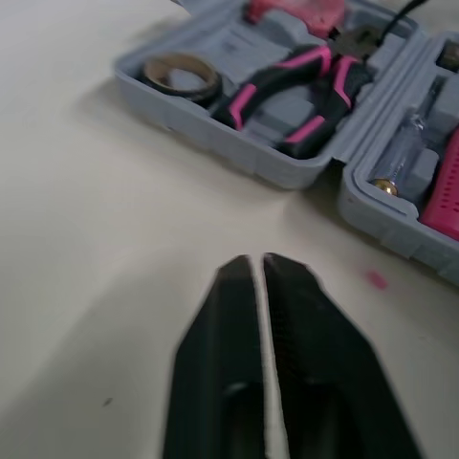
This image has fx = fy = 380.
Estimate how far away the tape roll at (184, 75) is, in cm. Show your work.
Real size ≈ 4.1 cm
Opposite edges: (145, 63), (221, 88)
Size in pixels = √((221 − 145)² + (88 − 63)²) = 80 px
Depth = focal length × real size ÷ size in pixels = 380 × 4.1 ÷ 80 = 19.5 cm
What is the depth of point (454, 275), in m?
0.148
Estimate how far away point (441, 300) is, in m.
0.152
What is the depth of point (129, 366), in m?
0.120
